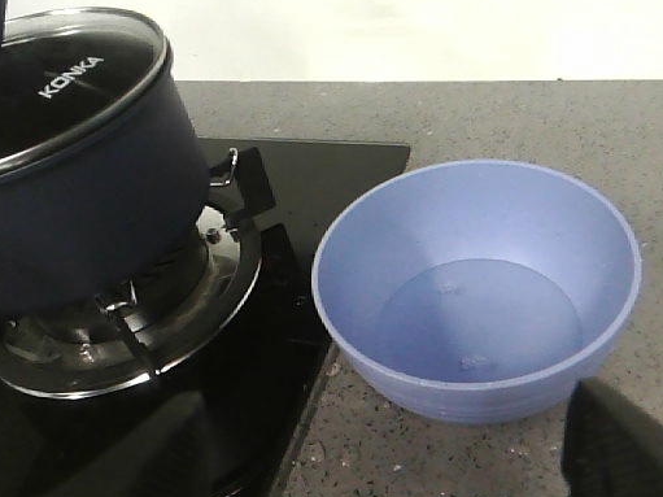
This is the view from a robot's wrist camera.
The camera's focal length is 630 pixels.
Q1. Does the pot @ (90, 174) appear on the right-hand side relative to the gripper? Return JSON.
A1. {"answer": false}

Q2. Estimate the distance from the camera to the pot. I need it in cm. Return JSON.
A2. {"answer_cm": 28.3}

